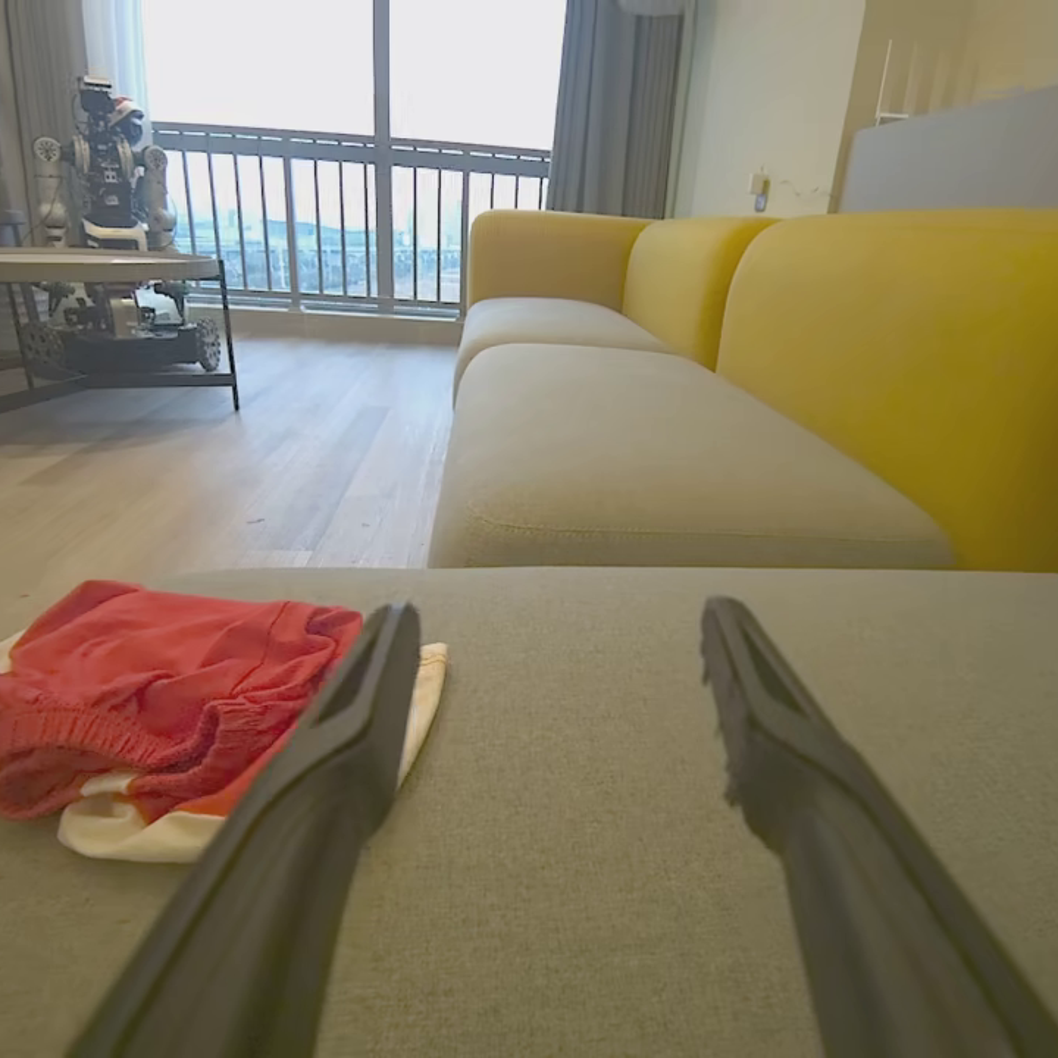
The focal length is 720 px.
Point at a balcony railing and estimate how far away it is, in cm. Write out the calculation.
Pixel: (276, 200)
Endpoints: (339, 306), (352, 135)
Apparent span = sqrt((352 - 339)**2 + (306 - 135)**2) = 171 px
Physical span ~ 85.3 cm
Distance from the camera = focal length * physical span / apparent span = 720 * 85.3 / 171 = 359.2 cm
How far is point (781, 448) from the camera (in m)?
0.964
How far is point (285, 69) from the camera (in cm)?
352.3
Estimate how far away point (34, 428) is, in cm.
202.2
